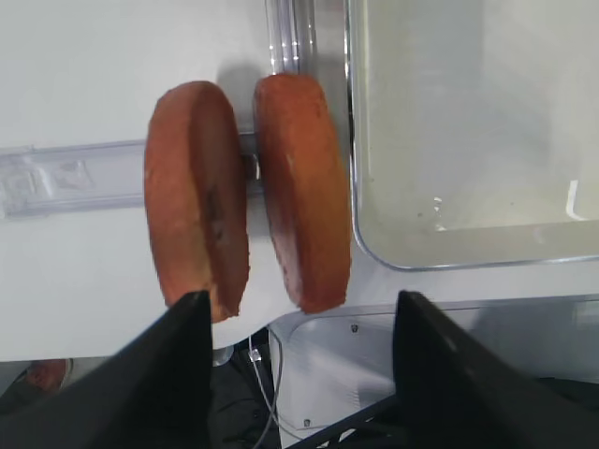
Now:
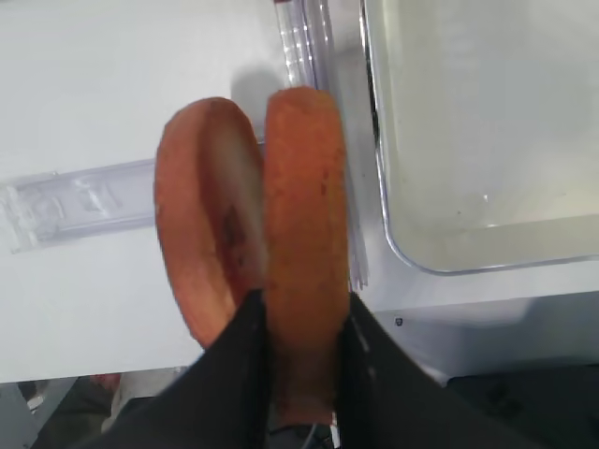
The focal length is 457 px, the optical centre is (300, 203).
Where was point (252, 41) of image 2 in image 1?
[240, 36]
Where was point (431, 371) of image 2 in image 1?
[383, 380]
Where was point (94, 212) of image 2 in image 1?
[67, 190]
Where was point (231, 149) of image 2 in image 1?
[217, 131]
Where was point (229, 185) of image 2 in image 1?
[214, 163]
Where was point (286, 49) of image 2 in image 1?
[272, 47]
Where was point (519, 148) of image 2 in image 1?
[477, 158]
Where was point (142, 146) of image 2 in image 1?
[123, 127]
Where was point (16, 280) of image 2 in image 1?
out of view
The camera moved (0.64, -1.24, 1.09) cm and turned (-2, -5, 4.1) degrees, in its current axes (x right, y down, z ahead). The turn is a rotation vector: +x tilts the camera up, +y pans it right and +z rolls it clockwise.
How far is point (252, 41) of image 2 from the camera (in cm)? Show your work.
Match in image 1: (240, 36)
Lens distortion: small
With the camera's turn undone = (240, 36) rotated by (2, 5, -4.1) degrees = (267, 23)
Disparity in y = 23 - 41 = -18 px
Pixels from centre = 23 - 203 = -180 px
Depth = (focal length * move down - pixels from centre * move ahead) / disparity = (457 * (-1.24) - (-180) * 1.09) / (-18) = (-566.68 - (-196.2)) / (-18) = -370.48 / (-18) = 20.6 cm
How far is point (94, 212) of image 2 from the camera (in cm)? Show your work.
Match in image 1: (67, 190)
Lens distortion: small
With the camera's turn undone = (67, 190) rotated by (2, 5, -4.1) degrees = (114, 190)
Disparity in y = 190 - 212 = -22 px
Pixels from centre = 190 - 203 = -13 px
Depth = (focal length * move down - pixels from centre * move ahead) / disparity = (457 * (-1.24) - (-13) * 1.09) / (-22) = (-566.68 - (-14.17)) / (-22) = -552.51 / (-22) = 25.1 cm
